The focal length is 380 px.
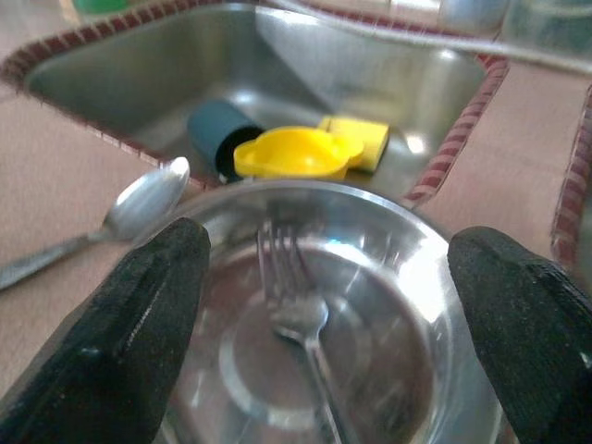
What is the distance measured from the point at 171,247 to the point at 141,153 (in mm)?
192

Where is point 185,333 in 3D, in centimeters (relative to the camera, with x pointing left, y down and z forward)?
(2.5, 2.6, 8.3)

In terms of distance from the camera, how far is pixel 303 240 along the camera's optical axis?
17.7 centimetres

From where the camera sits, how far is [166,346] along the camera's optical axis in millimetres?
72

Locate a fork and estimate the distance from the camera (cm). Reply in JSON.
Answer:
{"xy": [301, 319], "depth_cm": 15.9}

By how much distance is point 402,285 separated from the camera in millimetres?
158

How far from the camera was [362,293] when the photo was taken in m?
0.163

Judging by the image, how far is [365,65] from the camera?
1.509 ft

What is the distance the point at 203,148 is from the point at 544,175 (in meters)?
0.345

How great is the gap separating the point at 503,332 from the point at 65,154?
269 millimetres

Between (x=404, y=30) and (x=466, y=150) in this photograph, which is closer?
(x=466, y=150)

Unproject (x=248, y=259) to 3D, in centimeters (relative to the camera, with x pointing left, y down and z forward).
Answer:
(2.3, 2.0, 17.7)

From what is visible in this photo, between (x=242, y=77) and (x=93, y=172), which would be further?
(x=242, y=77)

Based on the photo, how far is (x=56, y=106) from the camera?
0.294 m

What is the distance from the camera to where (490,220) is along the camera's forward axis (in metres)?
0.206

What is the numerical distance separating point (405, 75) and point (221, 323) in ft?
1.265

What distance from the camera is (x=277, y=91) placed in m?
0.559
